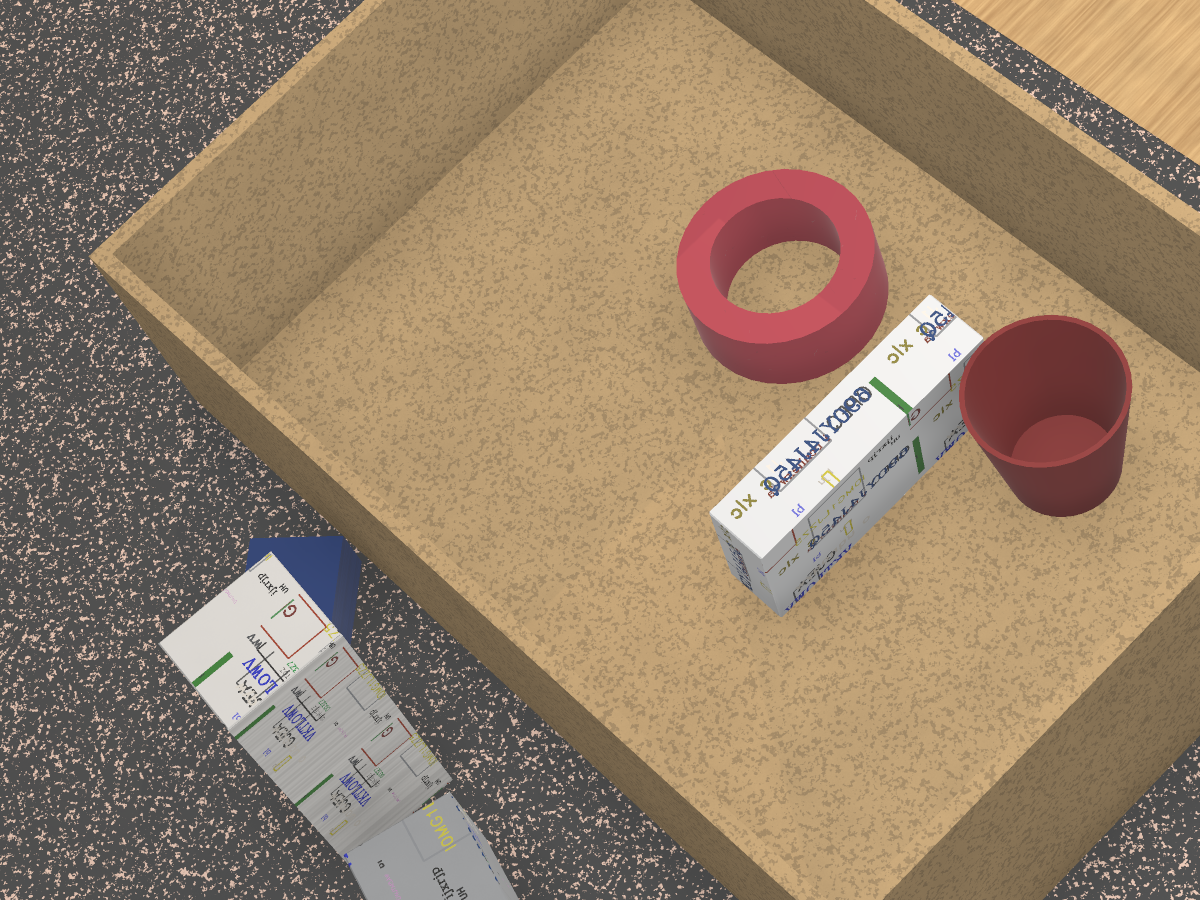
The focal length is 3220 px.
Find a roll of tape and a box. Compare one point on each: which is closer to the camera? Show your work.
Roll of tape: at (763, 225), depth ≈ 187.4 cm
Box: at (305, 706), depth ≈ 164.0 cm
Compare the depths: 164.0 < 187.4
Closer: box
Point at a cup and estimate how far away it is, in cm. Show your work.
Position in the image: (1050, 411)
Opposite edges: (1000, 329), (1115, 487)
Apparent span = √((1115 − 1000)² + (487 − 329)²) = 195 px
Actual span ≈ 10.8 cm
Depth = focal length × actual span / apparent span = 3220 × 10.8 / 195 = 178.3 cm
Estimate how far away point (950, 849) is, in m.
1.538
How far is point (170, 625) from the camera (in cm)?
187.8
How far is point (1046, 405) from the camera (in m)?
1.785
